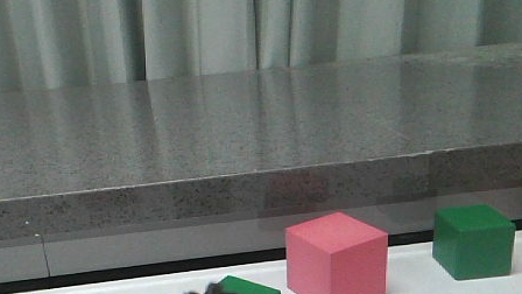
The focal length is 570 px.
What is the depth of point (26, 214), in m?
0.526
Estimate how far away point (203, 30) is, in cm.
111.7
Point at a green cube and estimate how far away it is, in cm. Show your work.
Location: (474, 237)
Opposite edges: (473, 205), (473, 278)
Apparent span = 278 - 205 = 73 px
Real span: about 6.6 cm
Distance = focal length * real span / apparent span = 570 * 6.6 / 73 = 51.5 cm
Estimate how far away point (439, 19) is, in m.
1.192
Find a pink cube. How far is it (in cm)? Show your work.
Location: (337, 253)
Opposite edges: (287, 264), (386, 264)
Apparent span = 386 - 287 = 99 px
Real span: about 8.2 cm
Distance = focal length * real span / apparent span = 570 * 8.2 / 99 = 47.2 cm
